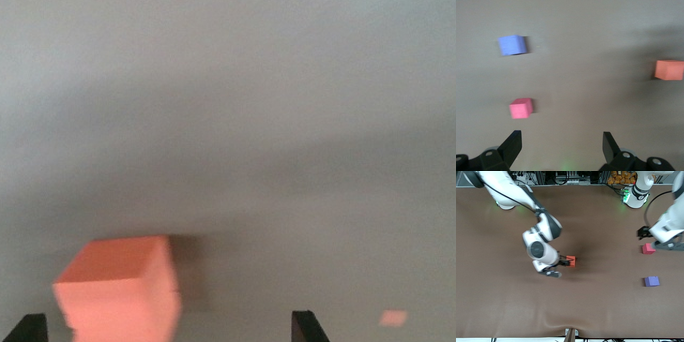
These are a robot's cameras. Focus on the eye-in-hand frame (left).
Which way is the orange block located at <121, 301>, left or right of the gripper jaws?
Left.

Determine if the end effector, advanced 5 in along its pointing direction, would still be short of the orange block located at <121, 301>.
Nope.

